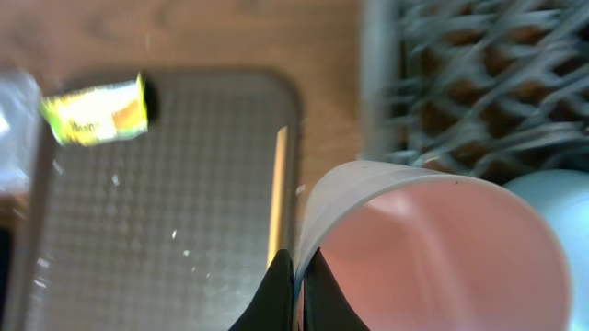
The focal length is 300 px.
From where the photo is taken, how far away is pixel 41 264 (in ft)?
1.099

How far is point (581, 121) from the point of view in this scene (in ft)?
0.822

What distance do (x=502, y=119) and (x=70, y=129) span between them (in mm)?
451

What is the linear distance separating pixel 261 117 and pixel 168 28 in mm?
158

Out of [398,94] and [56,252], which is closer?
[398,94]

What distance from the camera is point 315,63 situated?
0.310 metres

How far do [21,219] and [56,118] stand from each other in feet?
0.412

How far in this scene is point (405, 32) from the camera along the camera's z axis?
284 mm

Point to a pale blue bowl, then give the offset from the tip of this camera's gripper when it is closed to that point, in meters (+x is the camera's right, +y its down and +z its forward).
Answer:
[552,193], offset (0.164, -0.016, 0.091)

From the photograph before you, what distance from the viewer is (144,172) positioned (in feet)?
1.071

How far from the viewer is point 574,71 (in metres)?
0.251

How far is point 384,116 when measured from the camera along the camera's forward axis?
10.96 inches

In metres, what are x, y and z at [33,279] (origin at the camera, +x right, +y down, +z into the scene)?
(-0.291, 0.130, 0.334)

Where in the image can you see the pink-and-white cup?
(433, 247)

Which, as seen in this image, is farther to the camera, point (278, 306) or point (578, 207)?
point (578, 207)

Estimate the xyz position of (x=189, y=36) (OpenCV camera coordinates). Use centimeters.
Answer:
(-11.6, -14.5, 33.7)

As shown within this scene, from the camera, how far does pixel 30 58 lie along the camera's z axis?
37.2 centimetres

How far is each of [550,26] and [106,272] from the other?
49.2 centimetres

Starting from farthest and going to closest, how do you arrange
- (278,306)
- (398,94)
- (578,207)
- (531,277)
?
(398,94)
(578,207)
(531,277)
(278,306)
